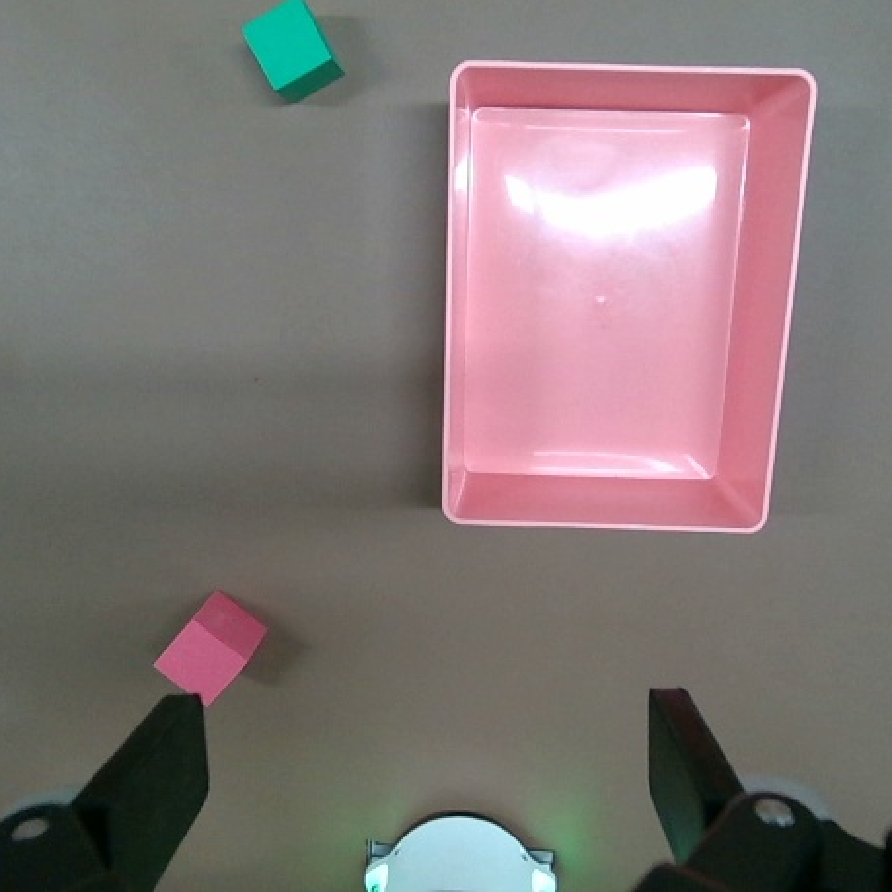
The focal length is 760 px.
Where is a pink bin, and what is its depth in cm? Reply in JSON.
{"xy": [626, 199], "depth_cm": 60.0}
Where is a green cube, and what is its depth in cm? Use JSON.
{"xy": [289, 45], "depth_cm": 53.6}
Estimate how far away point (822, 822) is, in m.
0.105
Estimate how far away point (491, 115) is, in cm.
58.7
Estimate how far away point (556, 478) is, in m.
0.648
